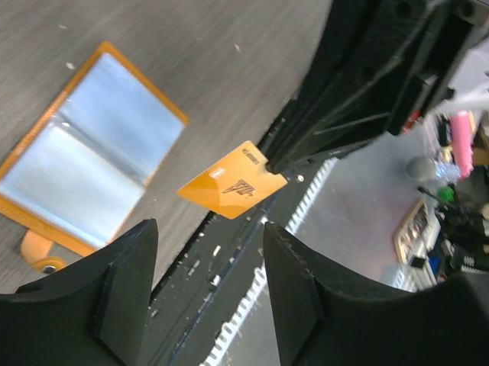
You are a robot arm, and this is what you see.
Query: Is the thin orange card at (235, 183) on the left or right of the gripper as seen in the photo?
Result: right
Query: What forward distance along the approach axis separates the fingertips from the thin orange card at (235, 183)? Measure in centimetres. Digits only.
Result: 5.6
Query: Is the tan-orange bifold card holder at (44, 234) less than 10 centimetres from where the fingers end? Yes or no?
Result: no
